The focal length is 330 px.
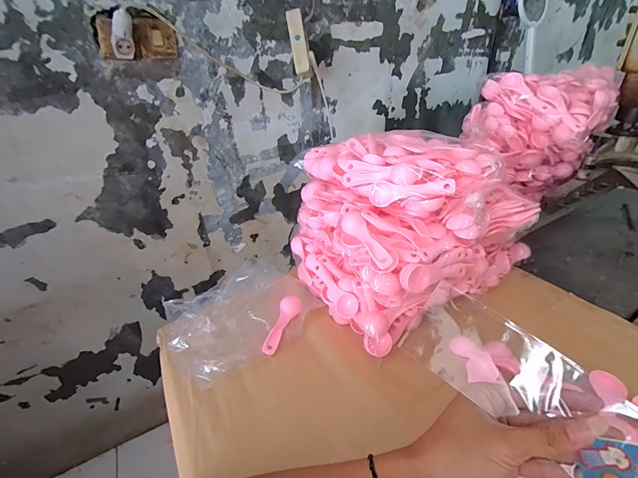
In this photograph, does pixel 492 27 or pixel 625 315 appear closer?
pixel 625 315

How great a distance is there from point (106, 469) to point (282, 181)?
1.27 m

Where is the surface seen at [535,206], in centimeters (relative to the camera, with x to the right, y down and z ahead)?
(33.3, -4.9, 50.2)

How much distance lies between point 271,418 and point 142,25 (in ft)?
2.99

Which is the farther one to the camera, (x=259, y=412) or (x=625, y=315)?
(x=625, y=315)

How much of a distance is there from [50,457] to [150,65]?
141.2 centimetres

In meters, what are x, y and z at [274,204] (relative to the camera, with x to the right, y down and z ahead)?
(-0.158, -0.121, 1.146)

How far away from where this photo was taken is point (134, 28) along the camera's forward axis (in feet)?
2.52

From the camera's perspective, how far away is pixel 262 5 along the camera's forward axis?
89.5 centimetres

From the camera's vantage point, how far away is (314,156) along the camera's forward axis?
587 millimetres

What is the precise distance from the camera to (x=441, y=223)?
46.1cm

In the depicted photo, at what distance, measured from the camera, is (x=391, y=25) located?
3.547 feet

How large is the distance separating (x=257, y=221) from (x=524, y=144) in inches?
31.83

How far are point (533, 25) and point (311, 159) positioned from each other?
4.166 feet

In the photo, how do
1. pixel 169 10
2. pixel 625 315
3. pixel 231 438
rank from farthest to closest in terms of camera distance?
pixel 169 10
pixel 625 315
pixel 231 438

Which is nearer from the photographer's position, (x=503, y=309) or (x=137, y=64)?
(x=503, y=309)

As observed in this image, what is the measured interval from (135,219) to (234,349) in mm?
684

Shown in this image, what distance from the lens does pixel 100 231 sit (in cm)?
93.2

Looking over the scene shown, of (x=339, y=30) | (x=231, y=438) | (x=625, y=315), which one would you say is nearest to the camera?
(x=231, y=438)

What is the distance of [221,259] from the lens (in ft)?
3.71

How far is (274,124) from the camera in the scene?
102.3 cm

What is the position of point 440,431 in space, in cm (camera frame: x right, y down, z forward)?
(9.4, 14.9, 25.2)

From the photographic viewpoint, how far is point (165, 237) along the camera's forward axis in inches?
40.10
